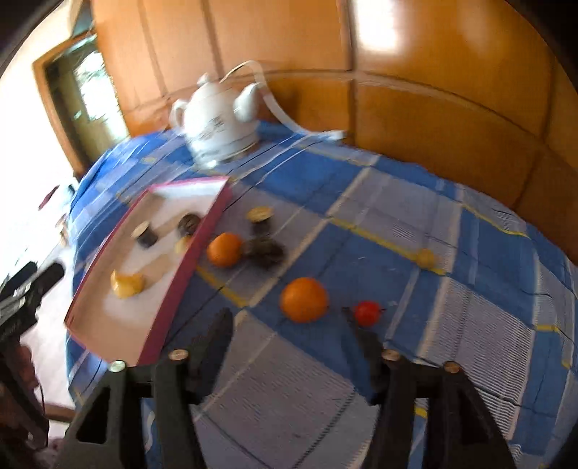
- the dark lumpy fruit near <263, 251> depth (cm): 22.3
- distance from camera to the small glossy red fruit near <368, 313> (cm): 18.4
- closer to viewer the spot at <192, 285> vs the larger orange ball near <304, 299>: larger orange ball near <304, 299>
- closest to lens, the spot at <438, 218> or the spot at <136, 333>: spot at <136, 333>
